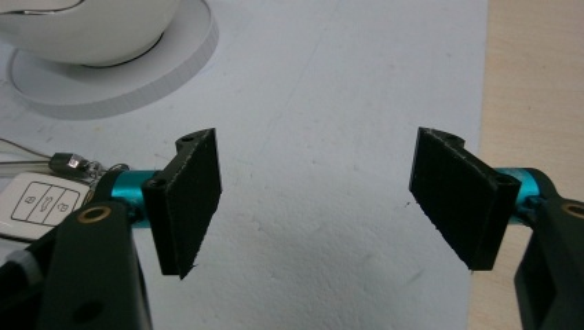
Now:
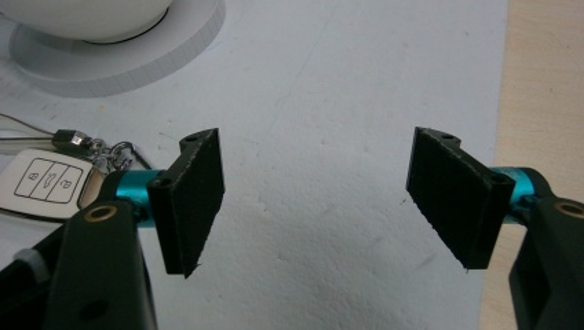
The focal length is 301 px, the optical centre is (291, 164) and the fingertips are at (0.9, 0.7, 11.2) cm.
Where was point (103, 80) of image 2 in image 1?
[99, 103]
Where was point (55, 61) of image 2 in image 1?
[52, 85]
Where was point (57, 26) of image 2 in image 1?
[55, 53]
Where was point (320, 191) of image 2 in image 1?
[312, 210]
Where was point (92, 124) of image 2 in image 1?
[89, 146]
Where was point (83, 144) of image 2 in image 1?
[80, 167]
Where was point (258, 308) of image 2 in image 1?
[253, 327]
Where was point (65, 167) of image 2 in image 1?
[62, 190]
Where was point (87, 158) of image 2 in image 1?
[85, 181]
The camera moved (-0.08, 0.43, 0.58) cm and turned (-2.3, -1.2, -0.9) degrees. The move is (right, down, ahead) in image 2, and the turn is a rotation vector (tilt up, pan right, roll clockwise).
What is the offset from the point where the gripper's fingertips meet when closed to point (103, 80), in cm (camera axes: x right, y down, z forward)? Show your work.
In image 1: (99, 103)
Lens distortion: small
Corrected for the turn = (99, 103) rotated by (2.3, 1.2, 0.9) degrees = (107, 88)
Disparity in y = 88 − 80 = 8 px, too small to triangulate
Depth by eye ≈ 20.0 cm
Right of the camera ≈ -12.6 cm
Down from the camera ≈ -5.7 cm
From the fingertips = (right, down, depth) − fingertips = (-12.6, -5.7, 20.0) − (0.9, 0.7, 11.2) = (-13.5, -6.4, 8.8) cm
Between the fingers? no
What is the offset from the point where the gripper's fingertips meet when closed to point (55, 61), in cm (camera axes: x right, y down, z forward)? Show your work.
In image 1: (52, 85)
Lens distortion: small
Corrected for the turn = (52, 85) rotated by (2.3, 1.2, 0.9) degrees = (61, 70)
Disparity in y = 70 − 61 = 9 px, too small to triangulate
Depth by eye ≈ 21.5 cm
Right of the camera ≈ -17.1 cm
Down from the camera ≈ -7.5 cm
From the fingertips = (right, down, depth) − fingertips = (-17.1, -7.5, 21.5) − (0.9, 0.7, 11.2) = (-18.0, -8.2, 10.3) cm
Between the fingers? no
